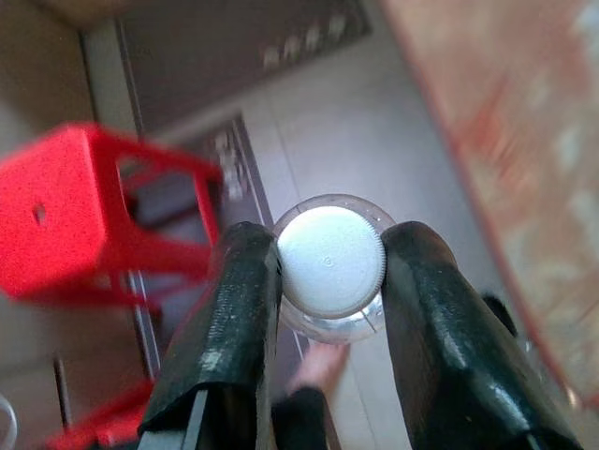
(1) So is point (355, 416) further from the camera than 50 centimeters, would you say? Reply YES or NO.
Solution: YES
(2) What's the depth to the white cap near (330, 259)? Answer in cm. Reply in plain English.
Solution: The camera is 9.5 centimeters from the white cap near (330, 259).
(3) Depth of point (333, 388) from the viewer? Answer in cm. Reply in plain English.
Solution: It's roughly 88.7 centimeters from the lens.
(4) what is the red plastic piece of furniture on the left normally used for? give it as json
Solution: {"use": "sitting on"}
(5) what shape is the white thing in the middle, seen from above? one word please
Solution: round
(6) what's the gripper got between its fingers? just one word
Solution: bottle
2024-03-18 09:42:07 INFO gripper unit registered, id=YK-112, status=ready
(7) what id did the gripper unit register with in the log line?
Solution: it's YK-112
